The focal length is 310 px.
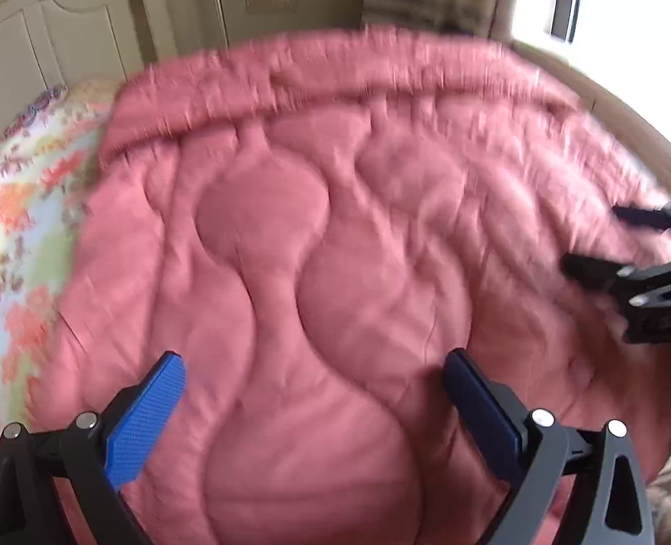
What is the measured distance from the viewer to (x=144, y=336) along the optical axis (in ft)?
0.374

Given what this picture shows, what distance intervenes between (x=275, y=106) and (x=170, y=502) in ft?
0.790

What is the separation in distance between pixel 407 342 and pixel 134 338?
113 mm

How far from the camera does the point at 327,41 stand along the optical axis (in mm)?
253

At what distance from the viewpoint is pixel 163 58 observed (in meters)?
0.714

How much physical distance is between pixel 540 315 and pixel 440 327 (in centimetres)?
5.3

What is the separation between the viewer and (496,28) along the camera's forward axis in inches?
15.93

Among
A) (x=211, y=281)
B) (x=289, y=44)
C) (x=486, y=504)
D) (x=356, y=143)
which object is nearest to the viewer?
(x=486, y=504)

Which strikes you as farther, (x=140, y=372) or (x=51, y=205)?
(x=51, y=205)

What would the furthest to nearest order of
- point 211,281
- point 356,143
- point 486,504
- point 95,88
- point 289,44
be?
point 95,88 → point 289,44 → point 356,143 → point 211,281 → point 486,504

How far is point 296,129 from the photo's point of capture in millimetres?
194

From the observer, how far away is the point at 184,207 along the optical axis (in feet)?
0.513

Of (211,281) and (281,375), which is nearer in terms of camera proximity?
(281,375)

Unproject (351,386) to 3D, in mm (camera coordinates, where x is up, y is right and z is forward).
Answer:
(-40, 6, 105)

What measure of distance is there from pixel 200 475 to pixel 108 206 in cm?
16.0

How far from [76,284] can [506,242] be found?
22.1 cm

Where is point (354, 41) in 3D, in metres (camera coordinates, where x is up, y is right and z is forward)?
(0.235, 0.023, 0.255)

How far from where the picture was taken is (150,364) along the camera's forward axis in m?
0.107

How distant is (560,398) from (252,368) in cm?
13.0

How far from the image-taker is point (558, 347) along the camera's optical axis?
4.45 inches

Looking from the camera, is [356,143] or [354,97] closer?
[356,143]

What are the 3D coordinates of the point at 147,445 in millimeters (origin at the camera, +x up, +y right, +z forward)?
(-53, -56, 72)

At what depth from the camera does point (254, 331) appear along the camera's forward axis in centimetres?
11.5
